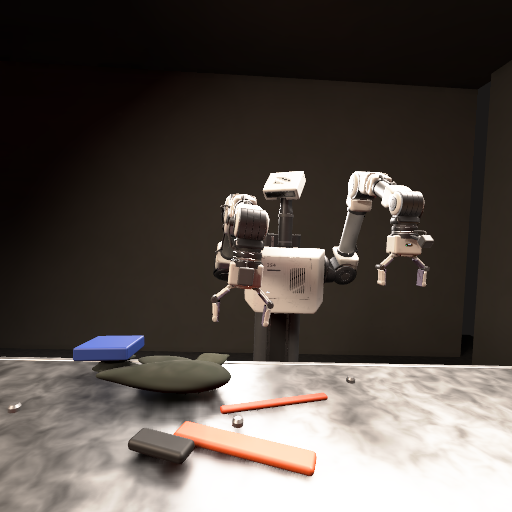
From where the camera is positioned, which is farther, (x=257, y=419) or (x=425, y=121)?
(x=425, y=121)

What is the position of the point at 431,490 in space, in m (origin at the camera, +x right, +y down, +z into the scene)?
(0.270, 0.361, 0.466)

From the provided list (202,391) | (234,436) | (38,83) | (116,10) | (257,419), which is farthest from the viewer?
(38,83)

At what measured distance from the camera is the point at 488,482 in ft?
1.594

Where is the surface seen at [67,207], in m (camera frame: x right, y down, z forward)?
(-1.996, -0.514, 3.202)

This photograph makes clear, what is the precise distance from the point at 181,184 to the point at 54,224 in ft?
4.611

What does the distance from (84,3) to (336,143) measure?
8.200 feet

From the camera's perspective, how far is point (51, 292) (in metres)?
3.234

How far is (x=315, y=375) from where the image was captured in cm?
86.2

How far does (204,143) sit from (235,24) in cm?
109.6

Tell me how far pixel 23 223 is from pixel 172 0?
2582mm

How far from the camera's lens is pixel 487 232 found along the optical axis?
3.014 m

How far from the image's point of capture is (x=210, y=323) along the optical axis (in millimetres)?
3323

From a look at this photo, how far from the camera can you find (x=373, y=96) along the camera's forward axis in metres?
3.290

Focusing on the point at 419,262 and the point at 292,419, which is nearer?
the point at 292,419

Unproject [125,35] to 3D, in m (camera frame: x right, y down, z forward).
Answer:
(-1.146, -1.937, 2.656)

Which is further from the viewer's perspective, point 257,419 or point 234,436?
point 257,419

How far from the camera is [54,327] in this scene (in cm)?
325.2

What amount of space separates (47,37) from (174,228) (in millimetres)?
2018

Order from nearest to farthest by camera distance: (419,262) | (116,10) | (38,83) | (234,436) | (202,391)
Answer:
1. (234,436)
2. (202,391)
3. (419,262)
4. (116,10)
5. (38,83)

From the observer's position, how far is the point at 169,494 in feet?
1.447

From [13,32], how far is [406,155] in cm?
395.4

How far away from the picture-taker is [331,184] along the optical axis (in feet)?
10.868
